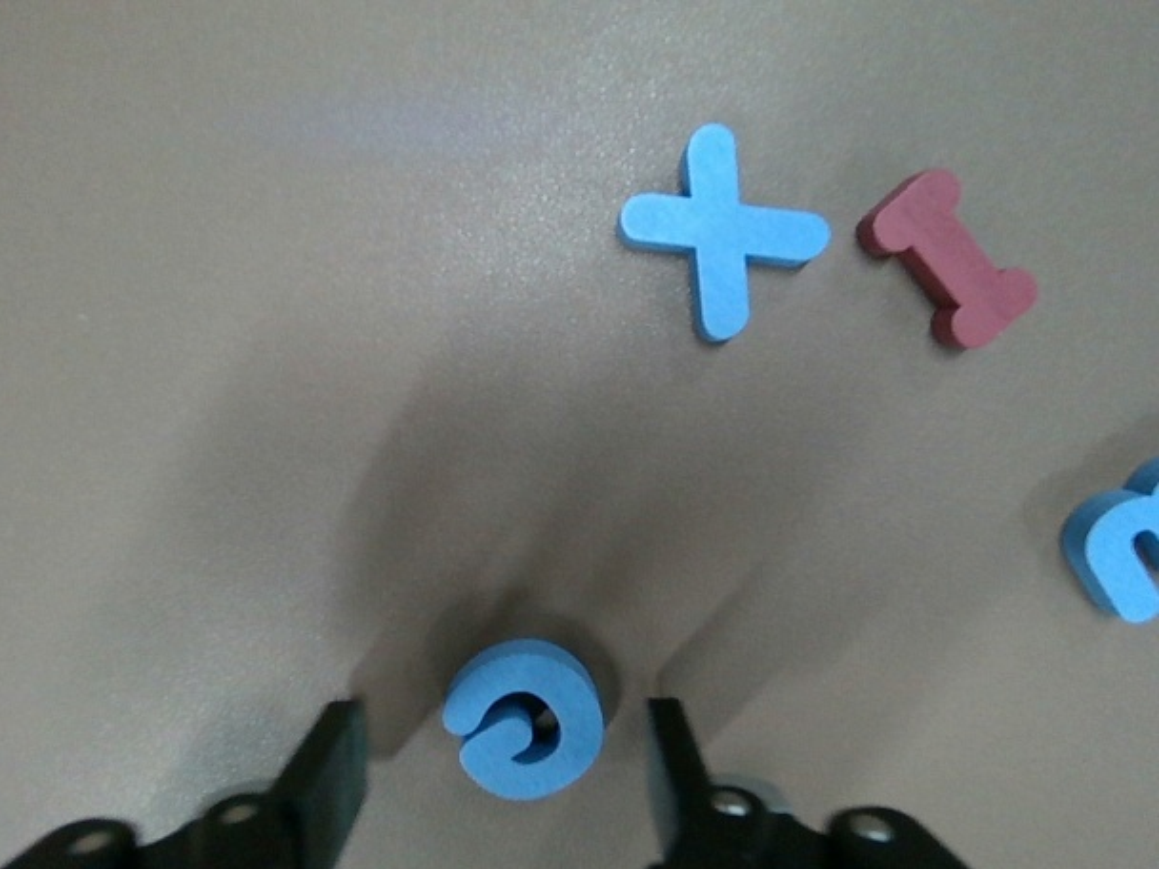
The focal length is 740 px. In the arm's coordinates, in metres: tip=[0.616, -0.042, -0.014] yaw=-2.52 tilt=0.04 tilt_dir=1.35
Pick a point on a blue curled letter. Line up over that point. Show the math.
Blue curled letter: pixel (525, 717)
Where the gripper would land: (504, 728)
Error right in the picture ≈ 0.005 m
Error up in the picture ≈ 0.009 m
Picture right, in the arm's axes = (cos(yaw), sin(yaw)) = (cos(-2.52), sin(-2.52)) = (-0.813, -0.582)
Picture up, in the arm's axes = (-sin(yaw), cos(yaw)) = (0.582, -0.813)
Move = error right × picture right + error up × picture up = 0.005 × (-0.813, -0.582) + 0.009 × (0.582, -0.813) = (0.001, -0.010) m
New position = tip + move = (0.616, -0.042) + (0.001, -0.010) = (0.617, -0.052) m
Distance to move = √(0.001² + (-0.010)²) = 0.010 m
Lined up to begin with (within 0.02 m)? 0.010 < 0.02, so yes
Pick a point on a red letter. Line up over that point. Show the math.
Red letter: pixel (948, 258)
Where the gripper would land: (504, 728)
Error right in the picture ≈ 0.083 m
Error up in the picture ≈ 0.099 m
Picture right, in the arm's axes = (cos(yaw), sin(yaw)) = (cos(-2.52), sin(-2.52)) = (-0.813, -0.582)
Picture up, in the arm's axes = (-sin(yaw), cos(yaw)) = (0.582, -0.813)
Move = error right × picture right + error up × picture up = 0.083 × (-0.813, -0.582) + 0.099 × (0.582, -0.813) = (-0.010, -0.129) m
New position = tip + move = (0.616, -0.042) + (-0.010, -0.129) = (0.606, -0.171) m
Distance to move = √((-0.010)² + (-0.129)²) = 0.129 m
Lined up to begin with (within 0.02 m)? 0.129 ≥ 0.02, so no
